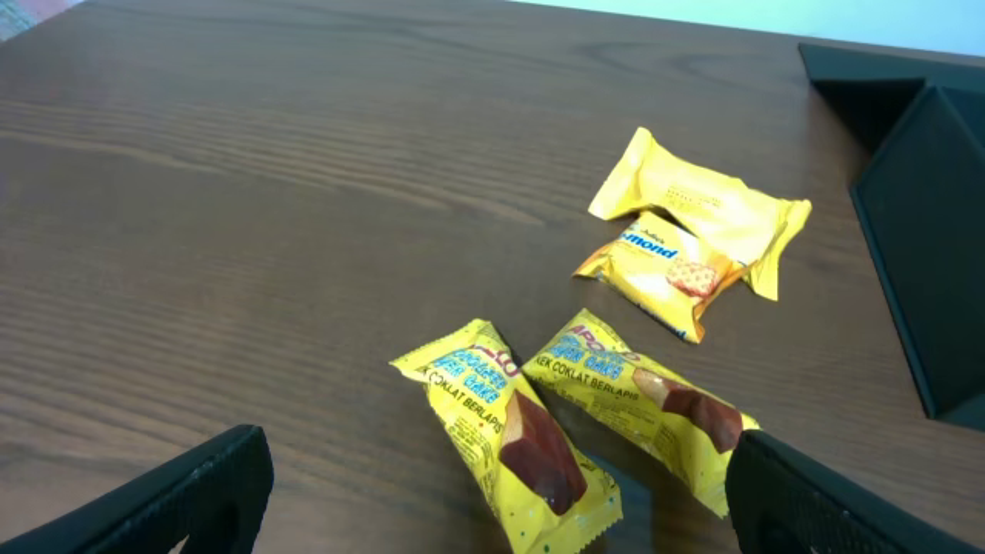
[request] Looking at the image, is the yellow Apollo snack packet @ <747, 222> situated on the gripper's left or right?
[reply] Right
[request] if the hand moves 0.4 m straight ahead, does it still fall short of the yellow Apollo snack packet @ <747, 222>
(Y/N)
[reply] N
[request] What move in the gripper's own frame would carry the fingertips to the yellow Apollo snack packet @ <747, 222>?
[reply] Right by 0.141 m, down by 0.023 m and forward by 0.194 m
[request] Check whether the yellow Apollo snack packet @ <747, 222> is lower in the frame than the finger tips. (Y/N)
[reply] N
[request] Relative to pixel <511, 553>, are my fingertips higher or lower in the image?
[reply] Higher
